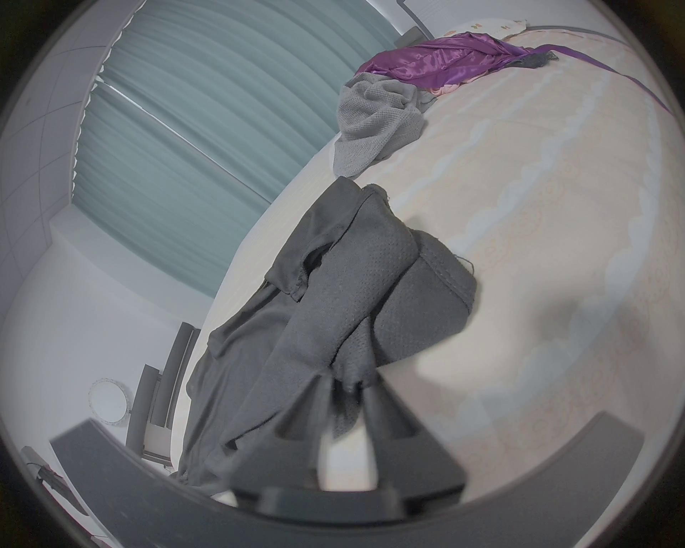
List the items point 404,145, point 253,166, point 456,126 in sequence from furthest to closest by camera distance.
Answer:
1. point 253,166
2. point 404,145
3. point 456,126

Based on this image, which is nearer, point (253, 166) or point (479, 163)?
point (479, 163)

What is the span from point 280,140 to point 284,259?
56.08 inches

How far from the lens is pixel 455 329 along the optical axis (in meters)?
0.076

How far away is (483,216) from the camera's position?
93 mm

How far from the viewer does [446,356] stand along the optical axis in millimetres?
75

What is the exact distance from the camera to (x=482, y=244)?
0.086 meters

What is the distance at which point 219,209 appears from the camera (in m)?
1.446

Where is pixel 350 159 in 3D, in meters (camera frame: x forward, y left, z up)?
(0.257, -0.013, 0.176)

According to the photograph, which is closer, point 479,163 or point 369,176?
point 479,163

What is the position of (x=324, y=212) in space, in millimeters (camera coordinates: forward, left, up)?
(181, 18, 62)

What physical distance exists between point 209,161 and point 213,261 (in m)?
1.082

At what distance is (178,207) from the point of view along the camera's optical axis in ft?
4.382

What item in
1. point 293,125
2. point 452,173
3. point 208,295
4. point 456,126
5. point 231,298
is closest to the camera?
point 452,173

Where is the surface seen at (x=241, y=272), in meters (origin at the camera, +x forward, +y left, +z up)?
(0.568, 0.334, 0.003)

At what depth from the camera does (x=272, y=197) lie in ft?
4.745

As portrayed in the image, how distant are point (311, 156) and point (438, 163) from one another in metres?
1.414

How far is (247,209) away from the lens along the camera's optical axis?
1.490 metres

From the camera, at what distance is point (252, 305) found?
0.243 meters

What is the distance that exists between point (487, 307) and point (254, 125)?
163.1 cm

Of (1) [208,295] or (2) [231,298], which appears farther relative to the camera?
(1) [208,295]

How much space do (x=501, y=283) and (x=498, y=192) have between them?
0.215 feet

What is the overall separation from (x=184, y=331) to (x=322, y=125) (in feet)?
8.182
